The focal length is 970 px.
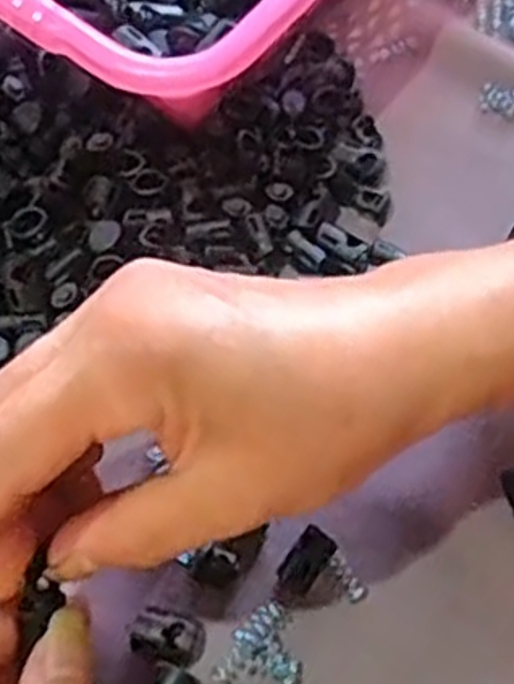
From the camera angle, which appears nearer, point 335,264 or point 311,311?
point 311,311

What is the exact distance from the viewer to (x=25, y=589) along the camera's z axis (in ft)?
0.891

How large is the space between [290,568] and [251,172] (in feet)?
0.476

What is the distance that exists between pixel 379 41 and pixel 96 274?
15.9 cm

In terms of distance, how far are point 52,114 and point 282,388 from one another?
0.587ft

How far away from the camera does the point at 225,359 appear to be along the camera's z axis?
232 mm

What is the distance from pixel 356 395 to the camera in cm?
24.0

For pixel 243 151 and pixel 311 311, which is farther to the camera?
pixel 243 151

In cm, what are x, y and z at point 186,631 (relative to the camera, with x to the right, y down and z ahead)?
(-2.1, 9.0, 31.7)

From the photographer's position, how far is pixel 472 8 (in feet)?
1.319

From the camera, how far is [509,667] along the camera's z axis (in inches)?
12.32

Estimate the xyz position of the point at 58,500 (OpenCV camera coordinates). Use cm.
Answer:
(-5.4, 4.3, 28.0)

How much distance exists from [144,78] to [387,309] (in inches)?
4.63

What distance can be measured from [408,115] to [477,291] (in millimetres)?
146

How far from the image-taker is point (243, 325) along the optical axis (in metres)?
0.237

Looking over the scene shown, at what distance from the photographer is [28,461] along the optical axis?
0.762 ft

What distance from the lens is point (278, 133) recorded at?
1.220 ft

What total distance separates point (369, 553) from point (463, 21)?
0.225 m

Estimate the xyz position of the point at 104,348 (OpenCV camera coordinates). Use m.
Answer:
(-0.034, 0.001, 0.226)

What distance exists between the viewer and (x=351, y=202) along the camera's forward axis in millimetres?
368
